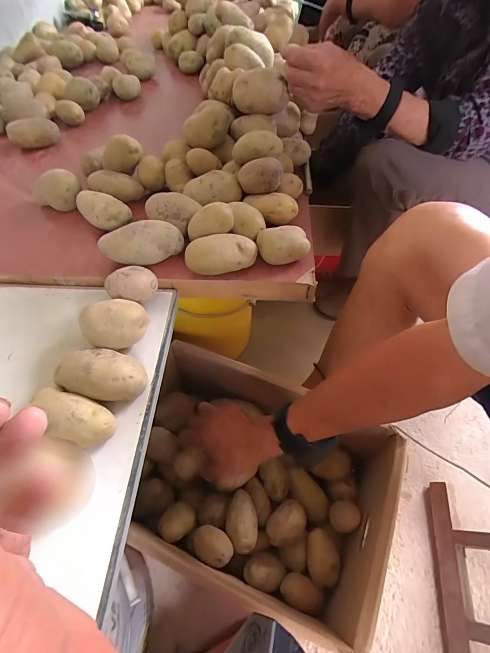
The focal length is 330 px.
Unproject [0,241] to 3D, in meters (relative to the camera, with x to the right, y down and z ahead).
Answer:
(-0.357, -0.124, 0.486)

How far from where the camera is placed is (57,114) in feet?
2.231

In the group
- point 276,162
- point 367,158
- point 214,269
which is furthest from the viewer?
point 367,158

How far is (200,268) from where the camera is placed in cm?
42.3

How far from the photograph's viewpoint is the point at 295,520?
0.513m

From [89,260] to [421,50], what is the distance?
2.421 ft

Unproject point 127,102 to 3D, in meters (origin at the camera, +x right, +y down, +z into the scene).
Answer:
(-0.269, -0.512, 0.762)

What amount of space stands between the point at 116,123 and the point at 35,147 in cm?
21.4

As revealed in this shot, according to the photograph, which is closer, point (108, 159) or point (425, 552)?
point (108, 159)

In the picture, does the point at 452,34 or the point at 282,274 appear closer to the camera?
the point at 282,274

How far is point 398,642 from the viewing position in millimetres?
540

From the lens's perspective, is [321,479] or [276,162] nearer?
[276,162]

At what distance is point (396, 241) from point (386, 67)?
555 mm

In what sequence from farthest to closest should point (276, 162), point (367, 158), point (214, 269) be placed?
point (367, 158)
point (276, 162)
point (214, 269)

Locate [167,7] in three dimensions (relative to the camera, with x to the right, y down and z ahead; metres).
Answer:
(-0.294, -1.209, 1.266)

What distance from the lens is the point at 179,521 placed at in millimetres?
526

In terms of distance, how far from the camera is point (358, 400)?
14.44 inches

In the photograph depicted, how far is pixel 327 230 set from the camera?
2.696ft

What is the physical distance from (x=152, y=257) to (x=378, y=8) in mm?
1104

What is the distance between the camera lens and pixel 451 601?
558 mm

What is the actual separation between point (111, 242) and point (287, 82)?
352mm

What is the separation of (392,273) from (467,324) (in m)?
0.174

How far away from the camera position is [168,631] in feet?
1.801
